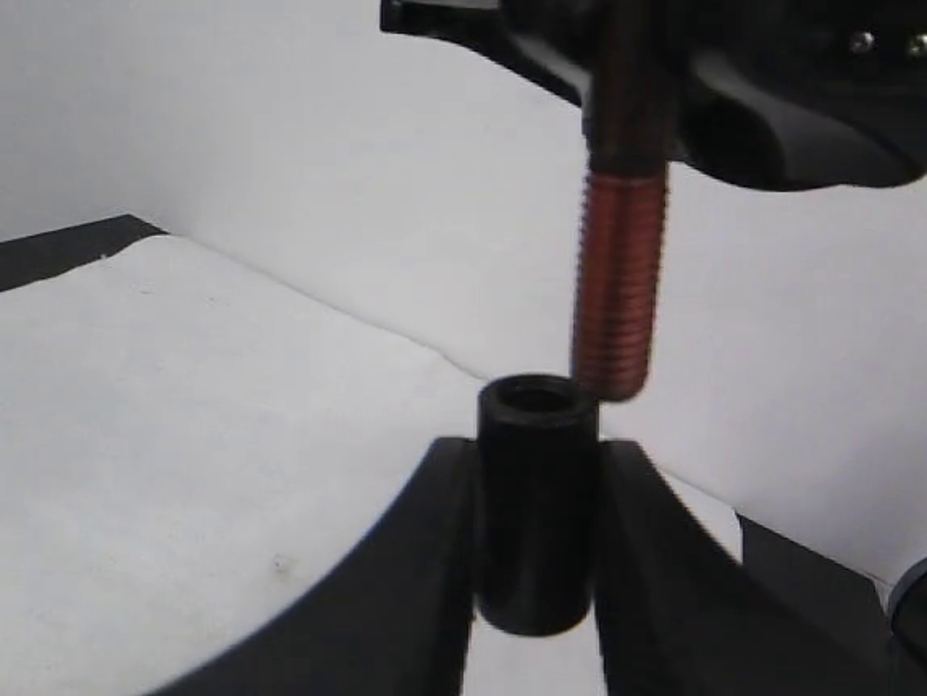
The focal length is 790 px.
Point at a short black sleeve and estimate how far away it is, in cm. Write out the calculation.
Position in the image: (536, 524)
Edges: (539, 375), (539, 637)
Apparent size = 637 - 375 = 262 px
Physical size ≈ 3.6 cm
Depth = focal length · physical size / apparent size = 790 · 3.6 / 262 = 10.9 cm
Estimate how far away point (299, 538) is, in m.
0.475
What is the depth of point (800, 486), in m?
0.676
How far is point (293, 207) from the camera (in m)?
0.727
